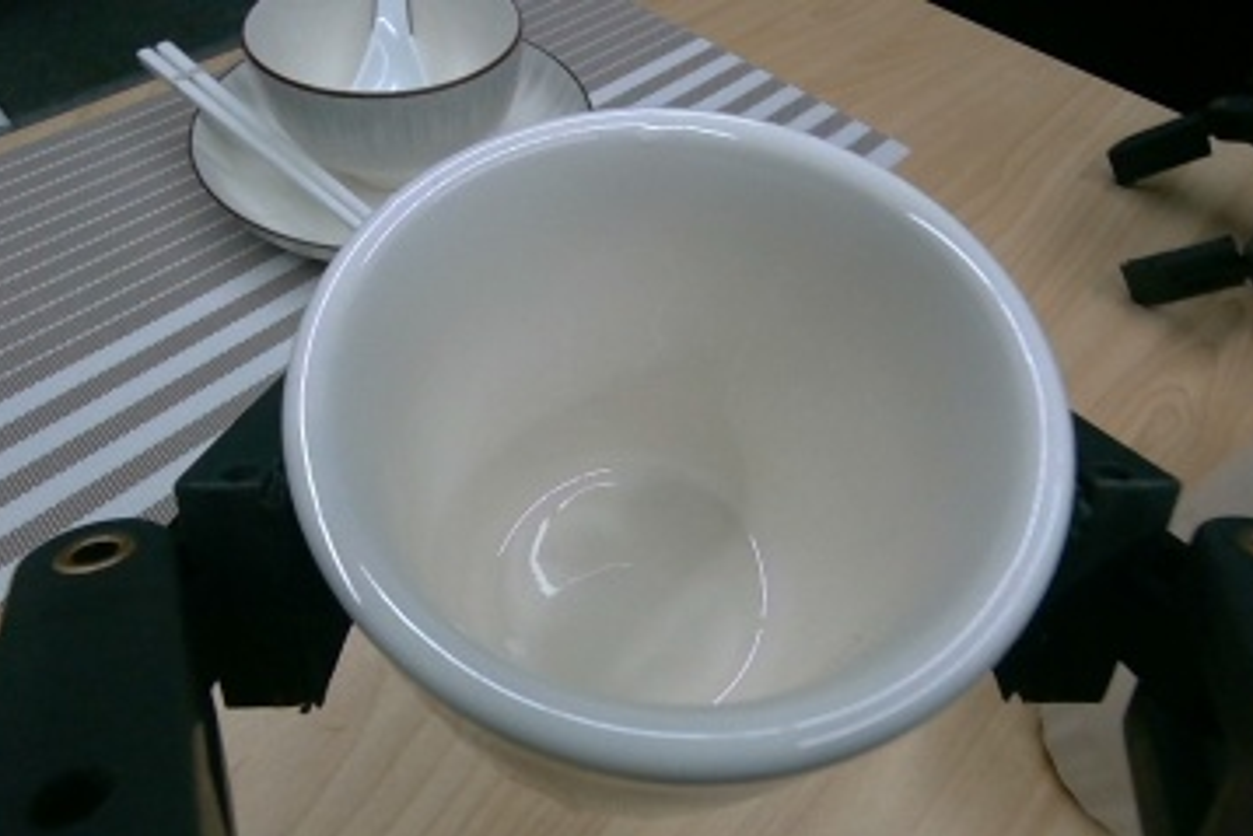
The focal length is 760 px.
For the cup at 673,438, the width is 0.078 m.
